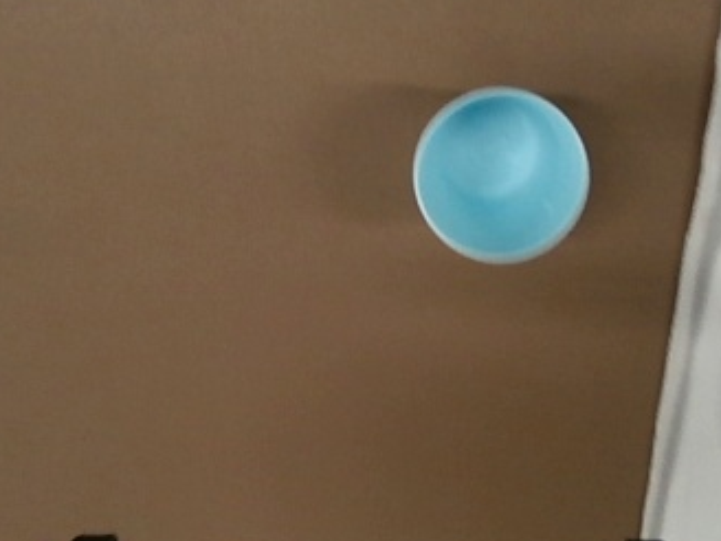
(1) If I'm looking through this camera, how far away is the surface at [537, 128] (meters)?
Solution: 0.429
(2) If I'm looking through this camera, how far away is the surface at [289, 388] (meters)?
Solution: 0.499
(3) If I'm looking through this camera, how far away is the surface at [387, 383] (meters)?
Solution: 0.493
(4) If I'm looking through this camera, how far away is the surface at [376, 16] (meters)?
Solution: 0.437
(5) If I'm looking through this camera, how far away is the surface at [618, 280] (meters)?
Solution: 0.465
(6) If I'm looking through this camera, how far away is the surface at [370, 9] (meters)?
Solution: 0.437
